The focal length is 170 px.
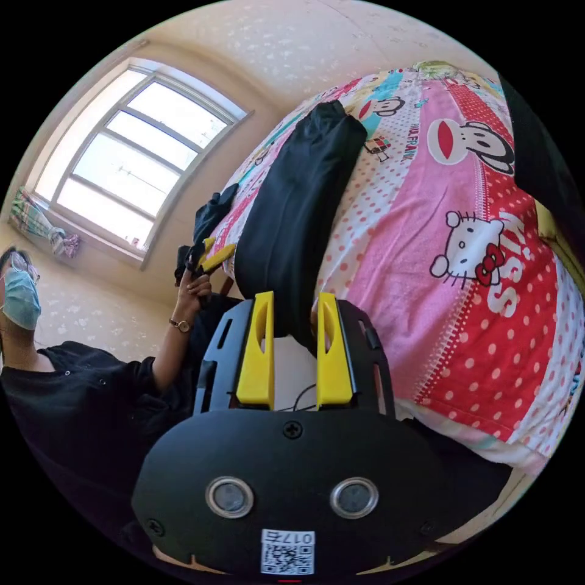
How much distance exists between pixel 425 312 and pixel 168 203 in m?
1.800

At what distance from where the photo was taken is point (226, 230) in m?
0.490

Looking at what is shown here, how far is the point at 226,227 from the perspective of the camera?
0.499 metres

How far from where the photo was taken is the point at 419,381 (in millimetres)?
102

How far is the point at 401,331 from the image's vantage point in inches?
4.88

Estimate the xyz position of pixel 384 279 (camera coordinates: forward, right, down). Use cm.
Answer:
(14.7, 8.6, -1.9)

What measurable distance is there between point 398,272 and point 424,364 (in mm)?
83

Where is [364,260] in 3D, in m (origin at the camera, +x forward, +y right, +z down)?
(0.166, 0.075, -0.041)

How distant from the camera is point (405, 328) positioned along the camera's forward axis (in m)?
0.123

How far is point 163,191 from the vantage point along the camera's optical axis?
43.79 inches

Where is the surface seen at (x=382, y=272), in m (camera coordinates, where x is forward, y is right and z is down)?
(0.149, 0.086, -0.027)

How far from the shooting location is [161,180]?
1.063m

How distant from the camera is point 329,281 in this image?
0.613ft

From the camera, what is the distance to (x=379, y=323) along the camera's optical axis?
14.1cm
